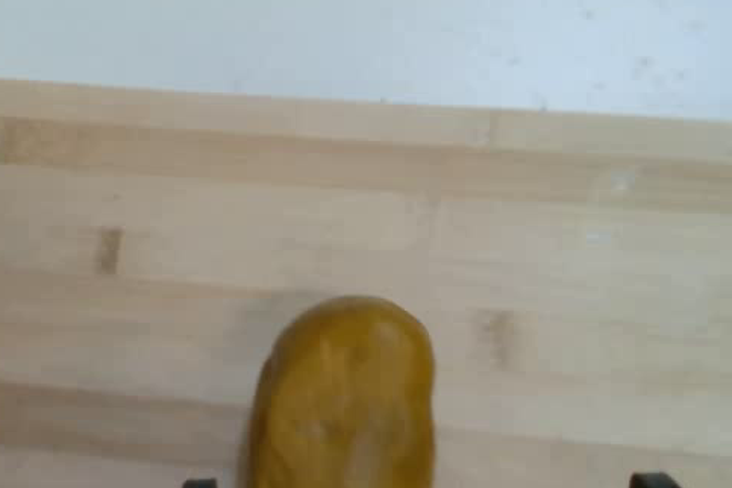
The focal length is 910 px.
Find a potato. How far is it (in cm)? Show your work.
Position in the image: (343, 446)
Endpoints: (249, 437), (432, 442)
Apparent span = sqrt((432 - 249)^2 + (442 - 437)^2) = 183 px
Real span: about 5.6 cm
Distance from the camera = focal length * real span / apparent span = 910 * 5.6 / 183 = 27.8 cm
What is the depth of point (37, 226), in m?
0.372
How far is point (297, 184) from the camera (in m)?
0.371
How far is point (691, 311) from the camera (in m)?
0.333
